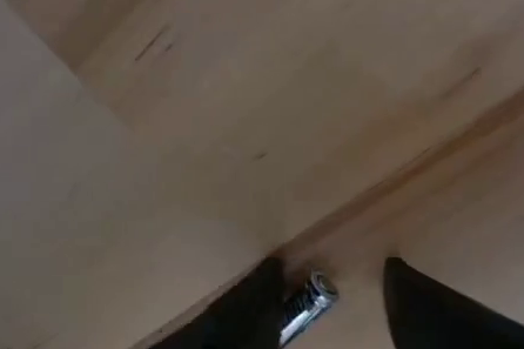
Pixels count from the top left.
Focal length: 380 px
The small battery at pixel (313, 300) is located 0.3in from the end effector's fingertips.
